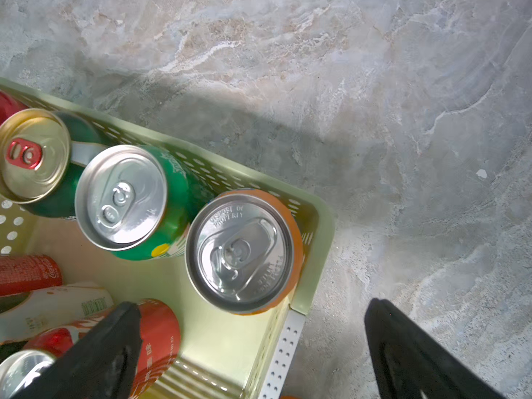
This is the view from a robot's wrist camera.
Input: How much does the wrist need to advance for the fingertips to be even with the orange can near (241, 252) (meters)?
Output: 0.035 meters.
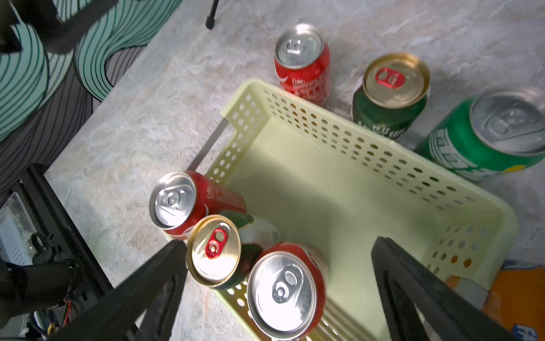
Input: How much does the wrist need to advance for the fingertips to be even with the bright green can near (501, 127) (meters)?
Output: 0.082 meters.
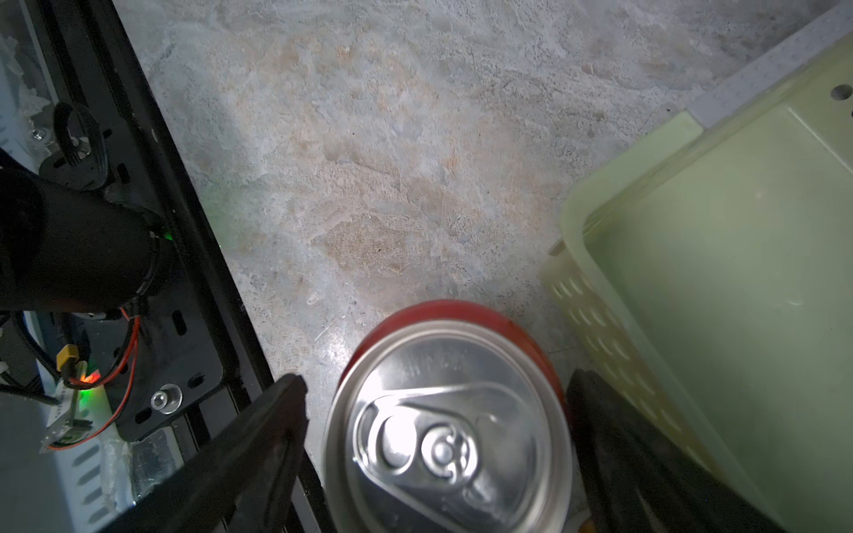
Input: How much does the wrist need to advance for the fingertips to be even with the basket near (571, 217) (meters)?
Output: 0.045 meters.
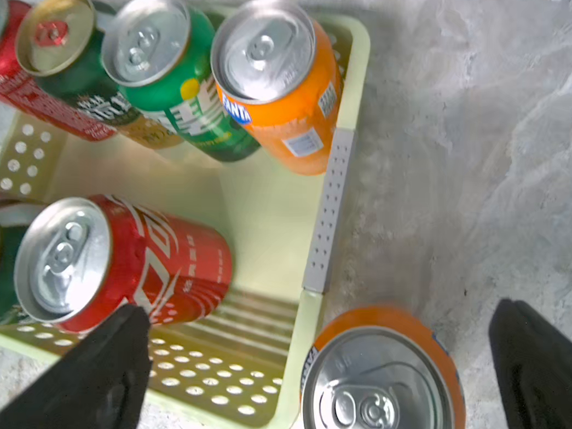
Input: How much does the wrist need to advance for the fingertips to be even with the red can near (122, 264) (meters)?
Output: 0.080 meters.
